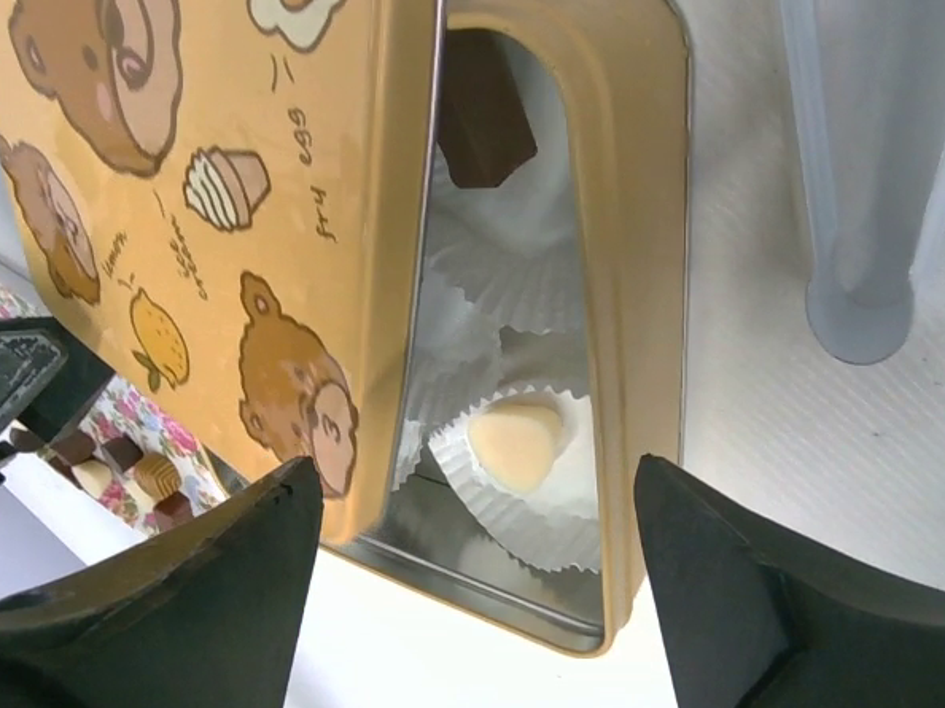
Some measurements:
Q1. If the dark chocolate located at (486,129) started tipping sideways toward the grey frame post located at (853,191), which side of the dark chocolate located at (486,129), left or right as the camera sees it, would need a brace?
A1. right

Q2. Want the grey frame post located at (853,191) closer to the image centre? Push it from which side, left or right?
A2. right

